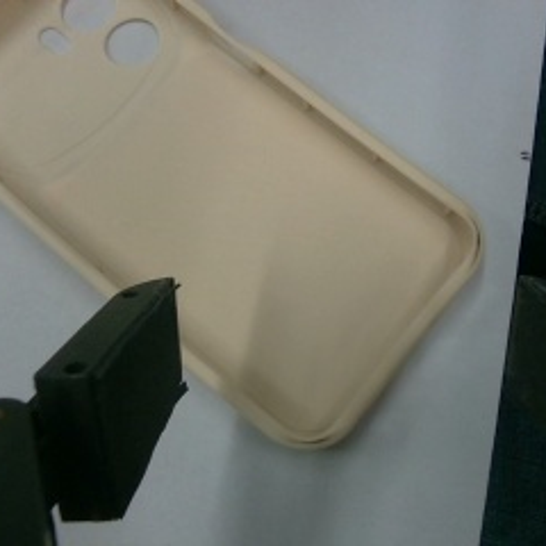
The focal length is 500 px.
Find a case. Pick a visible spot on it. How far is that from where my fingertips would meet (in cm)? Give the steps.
Where the fingertips would meet: at (348, 306), depth ≈ 11.4 cm
Case: at (178, 164), depth ≈ 15.3 cm
Forward = object depth − fingertip depth = 15.3 − 11.4 = 3.9 cm
Right of the fingertips ≈ -4.9 cm
Down from the fingertips ≈ -4.1 cm
Straight-line distance = √(forward² + right² + down²) = √(3.9² + (-4.9)² + (-4.1)²) = 7.5 cm
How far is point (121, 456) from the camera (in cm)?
7.1
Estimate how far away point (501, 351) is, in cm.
13.9
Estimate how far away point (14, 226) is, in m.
0.15
